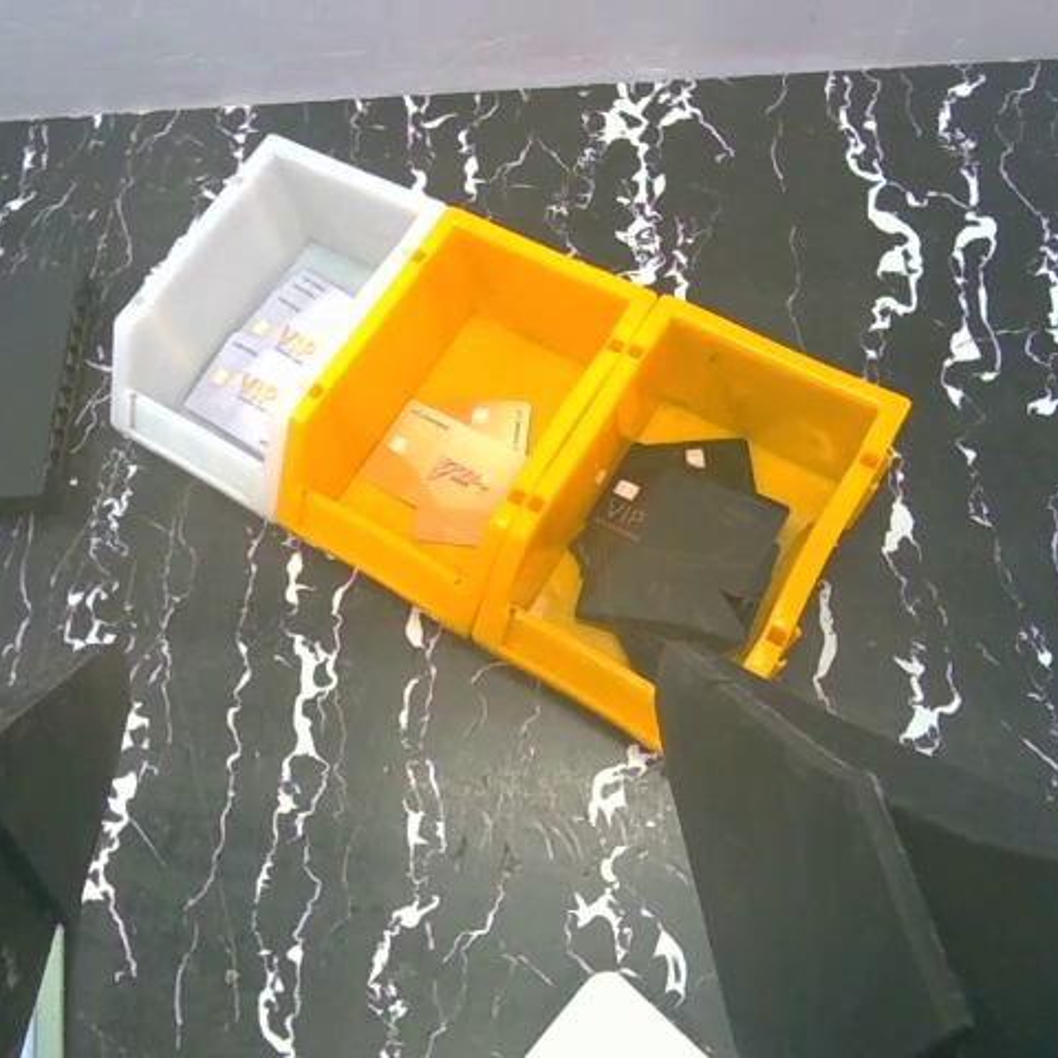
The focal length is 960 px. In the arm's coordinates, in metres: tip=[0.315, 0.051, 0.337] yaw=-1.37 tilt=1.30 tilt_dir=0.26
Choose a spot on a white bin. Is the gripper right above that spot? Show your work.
White bin: pixel (195, 452)
Spot straight below the gripper: (532, 864)
Error right in the image ≈ -0.162 m
Error up in the image ≈ 0.211 m
Image right, in the arm's axes = (cos(yaw), sin(yaw)) = (cos(-1.37), sin(-1.37)) = (0.199, -0.980)
Image up, in the arm's axes = (-sin(yaw), cos(yaw)) = (0.980, 0.199)
Move = error right × image right + error up × image up = -0.162 × (0.199, -0.980) + 0.211 × (0.980, 0.199) = (0.175, 0.201) m
Target = tip + move = (0.315, 0.051) + (0.175, 0.201) = (0.490, 0.252) m
Distance to move = √(0.175² + 0.201²) = 0.267 m
Lined up (within 0.02 m)? 0.267 ≥ 0.02, so no
